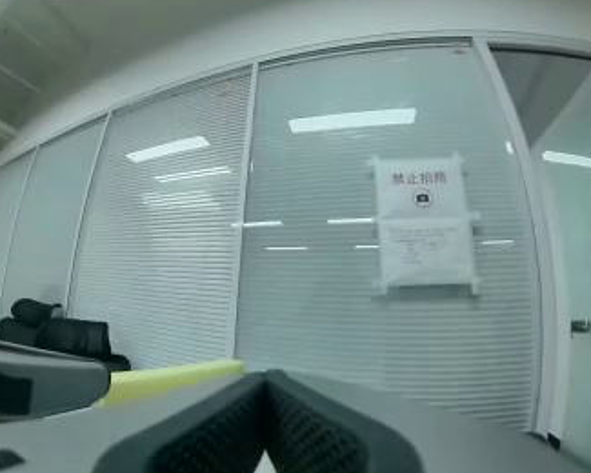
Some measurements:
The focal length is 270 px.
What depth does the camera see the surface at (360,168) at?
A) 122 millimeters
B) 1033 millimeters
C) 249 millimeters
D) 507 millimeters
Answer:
B)
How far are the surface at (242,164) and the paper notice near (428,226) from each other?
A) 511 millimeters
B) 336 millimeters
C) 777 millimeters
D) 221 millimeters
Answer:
C)
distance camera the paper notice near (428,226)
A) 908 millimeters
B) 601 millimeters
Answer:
A)
